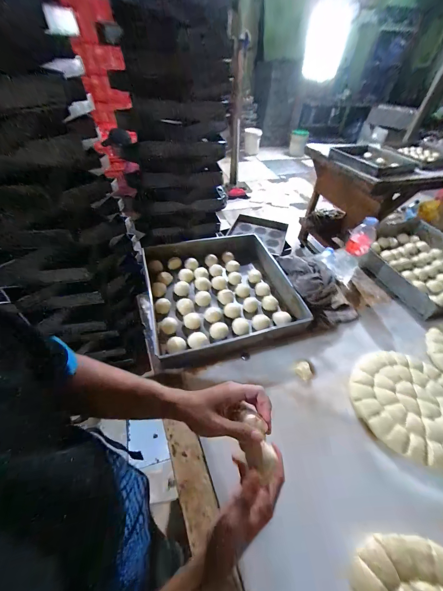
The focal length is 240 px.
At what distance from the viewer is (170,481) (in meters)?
1.177

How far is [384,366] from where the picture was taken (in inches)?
24.20

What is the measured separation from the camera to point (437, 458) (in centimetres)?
48.7

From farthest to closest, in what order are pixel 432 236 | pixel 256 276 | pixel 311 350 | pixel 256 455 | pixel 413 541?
pixel 432 236, pixel 256 276, pixel 311 350, pixel 413 541, pixel 256 455

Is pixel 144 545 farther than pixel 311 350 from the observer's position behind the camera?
No

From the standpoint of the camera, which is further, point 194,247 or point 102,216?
point 102,216

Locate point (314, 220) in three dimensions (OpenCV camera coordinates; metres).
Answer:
(0.906, -0.727, 2.335)

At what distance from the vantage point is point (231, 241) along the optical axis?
0.860m

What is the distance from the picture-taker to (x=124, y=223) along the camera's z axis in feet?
5.072

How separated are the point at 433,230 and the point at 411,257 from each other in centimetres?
16.9

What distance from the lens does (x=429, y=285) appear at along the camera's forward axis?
2.836ft

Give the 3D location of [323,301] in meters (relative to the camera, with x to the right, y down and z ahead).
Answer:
(0.297, 0.019, 0.700)

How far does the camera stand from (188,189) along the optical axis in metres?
1.252

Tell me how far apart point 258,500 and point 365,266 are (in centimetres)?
82.9

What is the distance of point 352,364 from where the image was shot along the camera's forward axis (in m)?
0.615

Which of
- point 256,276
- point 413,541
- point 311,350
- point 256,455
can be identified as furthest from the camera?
point 256,276

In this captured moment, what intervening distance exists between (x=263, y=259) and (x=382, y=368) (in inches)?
17.33

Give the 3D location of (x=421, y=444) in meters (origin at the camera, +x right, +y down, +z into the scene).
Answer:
(0.414, 0.309, 0.498)

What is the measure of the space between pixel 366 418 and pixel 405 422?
75 millimetres

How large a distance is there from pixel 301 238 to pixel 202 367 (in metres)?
2.281

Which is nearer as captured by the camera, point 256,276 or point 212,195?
point 256,276

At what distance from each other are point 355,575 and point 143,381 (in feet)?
1.477

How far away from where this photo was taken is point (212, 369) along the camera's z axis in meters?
0.609
